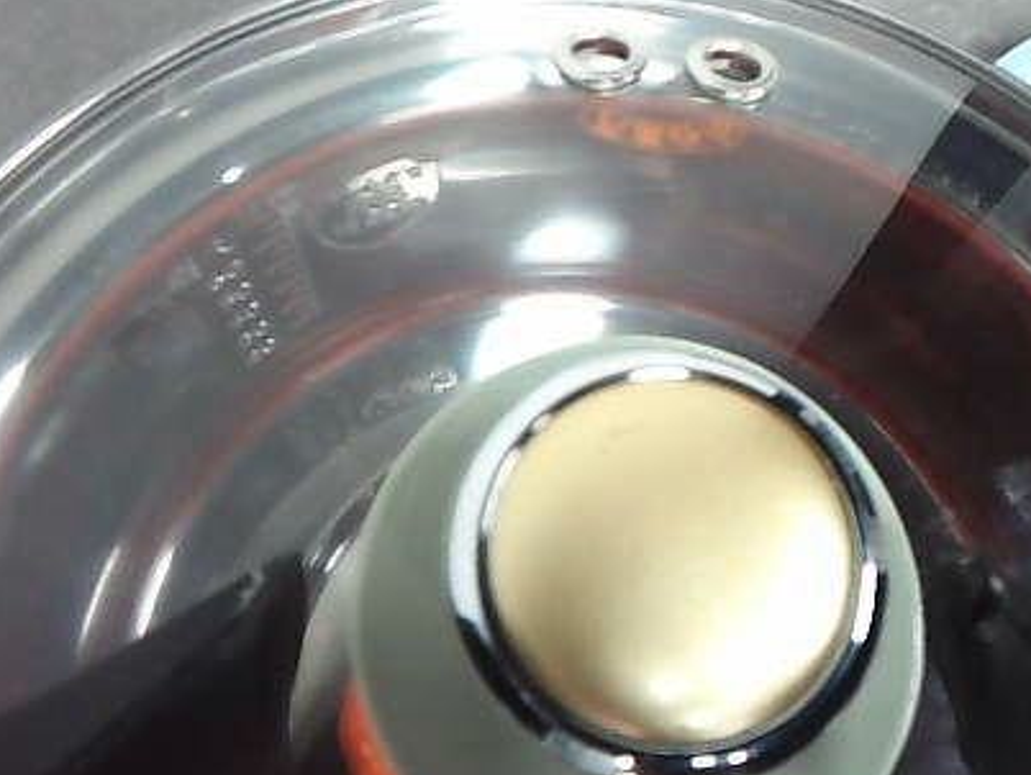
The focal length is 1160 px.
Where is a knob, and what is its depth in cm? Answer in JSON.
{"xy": [668, 622], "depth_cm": 11.5}
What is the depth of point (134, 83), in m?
0.20
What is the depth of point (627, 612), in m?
0.12
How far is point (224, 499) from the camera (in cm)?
21.7
